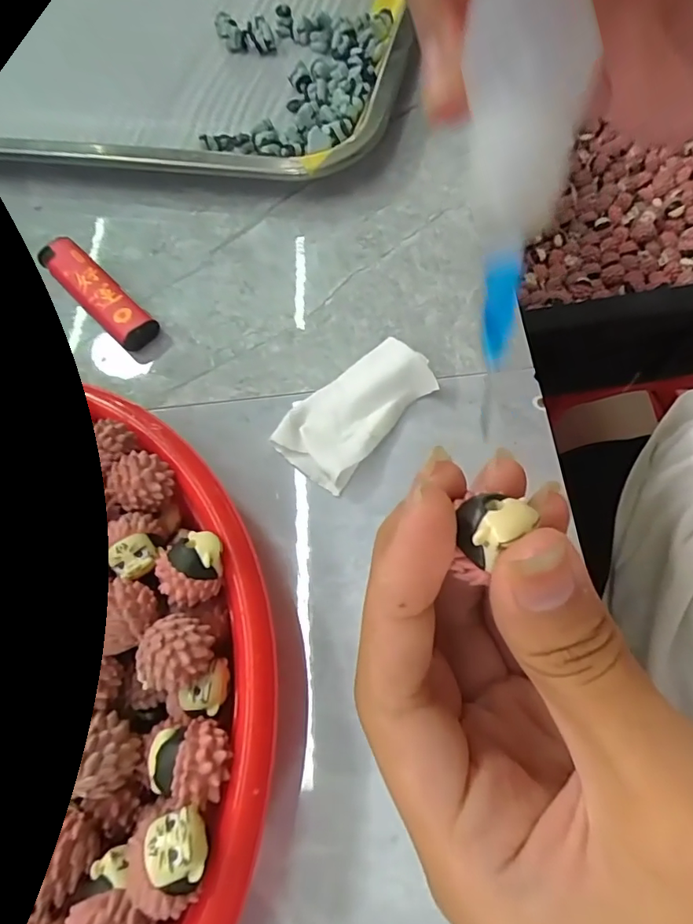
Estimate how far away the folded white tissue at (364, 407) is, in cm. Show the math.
Endpoints: (412, 349), (297, 470)
Real size: about 6.4 cm
Size in the image = sqrt((412 - 297)^2 + (470 - 349)^2) = 167 px
Focal length: about 490 px
Depth = focal length * real size / size in the image = 490 * 6.4 / 167 = 18.8 cm
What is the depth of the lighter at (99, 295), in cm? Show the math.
Endpoints: (47, 245), (149, 344)
Real size: about 6.6 cm
Size in the image = sqrt((149 - 47)^2 + (344 - 245)^2) = 142 px
Depth = focal length * real size / size in the image = 490 * 6.6 / 142 = 22.8 cm
